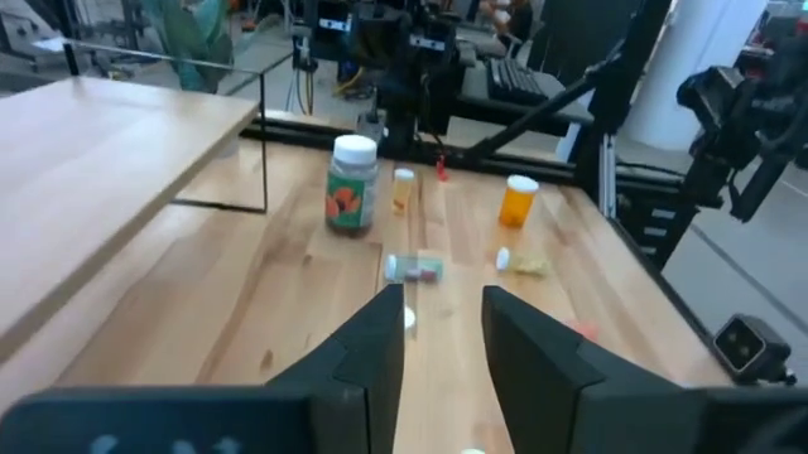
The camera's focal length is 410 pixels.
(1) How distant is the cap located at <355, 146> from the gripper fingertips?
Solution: approx. 43.2cm
